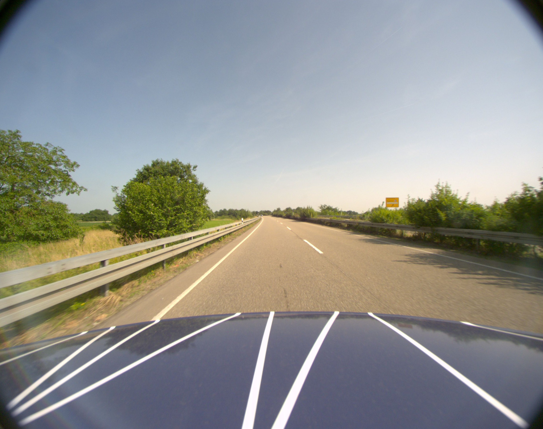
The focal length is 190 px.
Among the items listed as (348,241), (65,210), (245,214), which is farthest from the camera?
(245,214)

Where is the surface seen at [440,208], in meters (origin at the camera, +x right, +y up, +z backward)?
(7.06, 0.33, -8.00)

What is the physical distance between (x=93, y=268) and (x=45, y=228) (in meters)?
28.4

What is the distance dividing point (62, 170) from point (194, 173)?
22575 mm

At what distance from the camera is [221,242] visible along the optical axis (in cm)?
1163

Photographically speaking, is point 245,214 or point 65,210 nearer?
point 65,210

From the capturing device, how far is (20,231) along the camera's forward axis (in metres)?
18.1

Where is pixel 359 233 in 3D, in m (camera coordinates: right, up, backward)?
(6.98, -1.34, -15.28)

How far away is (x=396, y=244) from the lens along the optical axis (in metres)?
9.24

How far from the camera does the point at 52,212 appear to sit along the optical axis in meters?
20.2

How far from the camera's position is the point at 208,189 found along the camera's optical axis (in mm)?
45891

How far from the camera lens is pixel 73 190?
2478 cm

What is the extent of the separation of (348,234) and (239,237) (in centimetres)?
819

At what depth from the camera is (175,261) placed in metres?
6.86

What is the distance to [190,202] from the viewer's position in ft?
38.7

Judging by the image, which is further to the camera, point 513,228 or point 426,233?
point 426,233

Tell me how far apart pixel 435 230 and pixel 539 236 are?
3.14 m

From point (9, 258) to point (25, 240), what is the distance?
293 inches

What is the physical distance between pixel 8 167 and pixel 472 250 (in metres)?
35.7

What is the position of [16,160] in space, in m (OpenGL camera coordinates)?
(-28.67, 6.23, -21.34)

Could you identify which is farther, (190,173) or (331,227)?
(190,173)

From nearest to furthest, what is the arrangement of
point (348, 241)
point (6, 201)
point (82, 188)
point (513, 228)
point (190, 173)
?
point (513, 228) < point (348, 241) < point (6, 201) < point (82, 188) < point (190, 173)

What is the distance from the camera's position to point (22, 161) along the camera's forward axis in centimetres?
2103
